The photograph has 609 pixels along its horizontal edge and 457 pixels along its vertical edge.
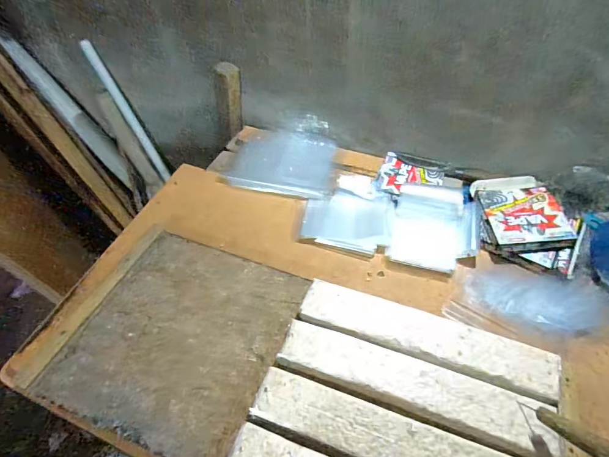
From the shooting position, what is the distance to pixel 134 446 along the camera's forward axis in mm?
490

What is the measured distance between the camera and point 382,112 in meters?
0.82

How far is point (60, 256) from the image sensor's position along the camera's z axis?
1.37 m

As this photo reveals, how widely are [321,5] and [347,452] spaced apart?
0.75m

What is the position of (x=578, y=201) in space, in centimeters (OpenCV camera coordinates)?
(54.9, -5.5, 74.2)

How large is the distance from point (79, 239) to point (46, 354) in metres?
0.98

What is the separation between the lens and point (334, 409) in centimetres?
48.5

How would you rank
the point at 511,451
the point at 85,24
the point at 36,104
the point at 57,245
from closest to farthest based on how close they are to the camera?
1. the point at 511,451
2. the point at 85,24
3. the point at 36,104
4. the point at 57,245

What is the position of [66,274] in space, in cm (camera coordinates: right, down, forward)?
(-90.4, 17.3, 140.4)

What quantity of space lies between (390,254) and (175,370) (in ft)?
1.37

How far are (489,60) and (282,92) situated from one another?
0.45m

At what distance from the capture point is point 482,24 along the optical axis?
0.61m

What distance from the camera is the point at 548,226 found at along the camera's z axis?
682 mm

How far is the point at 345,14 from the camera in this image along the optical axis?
70.4 cm

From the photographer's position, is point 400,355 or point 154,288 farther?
point 154,288

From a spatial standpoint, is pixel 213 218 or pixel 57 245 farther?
pixel 57 245

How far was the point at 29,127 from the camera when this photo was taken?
1.17 meters

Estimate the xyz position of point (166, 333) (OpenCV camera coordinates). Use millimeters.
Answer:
(-227, 172, 605)

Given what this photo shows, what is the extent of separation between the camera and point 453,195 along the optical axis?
0.75 m

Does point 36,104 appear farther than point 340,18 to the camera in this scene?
Yes

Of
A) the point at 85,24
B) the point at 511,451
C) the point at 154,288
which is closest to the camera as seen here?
the point at 511,451

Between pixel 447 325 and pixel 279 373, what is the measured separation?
261mm

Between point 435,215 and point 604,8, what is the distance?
394 mm
